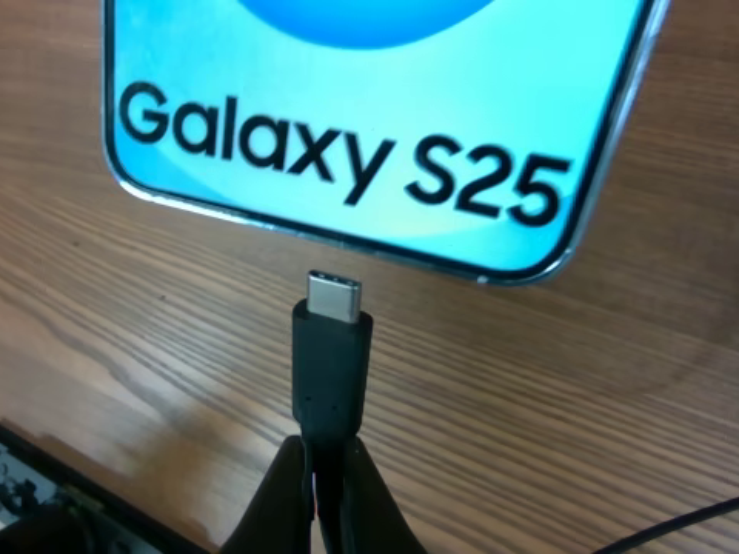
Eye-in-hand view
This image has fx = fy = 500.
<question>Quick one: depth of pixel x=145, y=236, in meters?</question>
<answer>Approx. 0.380 meters.</answer>
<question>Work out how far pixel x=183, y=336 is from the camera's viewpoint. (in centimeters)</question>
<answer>Approx. 37.3 centimeters.</answer>
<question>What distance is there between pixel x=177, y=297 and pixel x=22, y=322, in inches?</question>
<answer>Approx. 7.2 inches.</answer>
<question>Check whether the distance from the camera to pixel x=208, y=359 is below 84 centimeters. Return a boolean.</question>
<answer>True</answer>
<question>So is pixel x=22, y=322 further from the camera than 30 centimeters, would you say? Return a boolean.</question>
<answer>True</answer>
